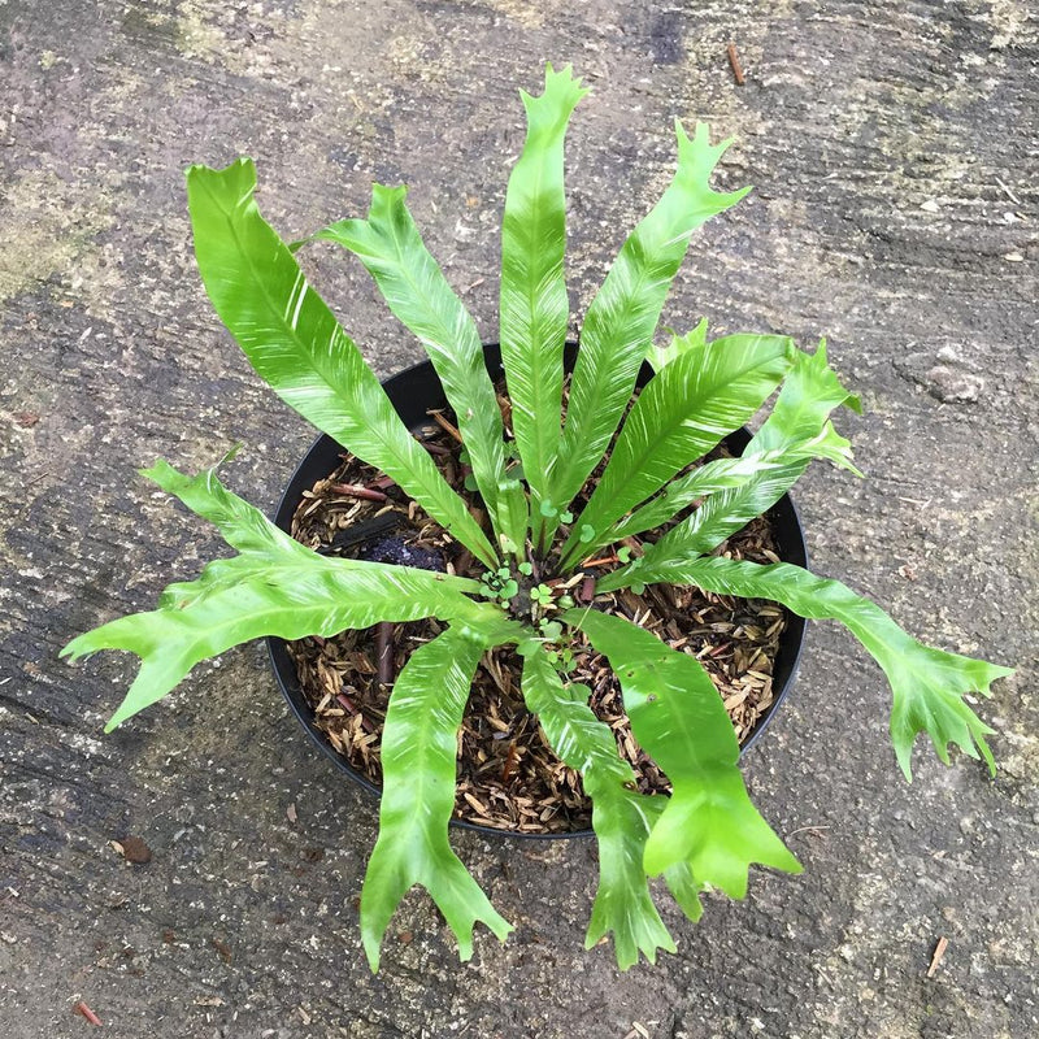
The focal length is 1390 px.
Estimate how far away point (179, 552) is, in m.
0.60
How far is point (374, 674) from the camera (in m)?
0.52
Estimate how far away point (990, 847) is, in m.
0.58
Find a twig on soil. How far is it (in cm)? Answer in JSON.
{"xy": [385, 652], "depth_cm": 51.1}
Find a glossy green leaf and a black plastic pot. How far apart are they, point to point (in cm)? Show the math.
Glossy green leaf: at (539, 279), depth ~ 46.0 cm
Black plastic pot: at (412, 413), depth ~ 53.5 cm
Offset across the image ~ 6.1 cm
Depth offset = 53.5 - 46.0 = 7.5 cm
Straight-line distance = sqrt(offset across the image**2 + depth offset**2) = sqrt(6.1**2 + 7.5**2) = 9.7 cm
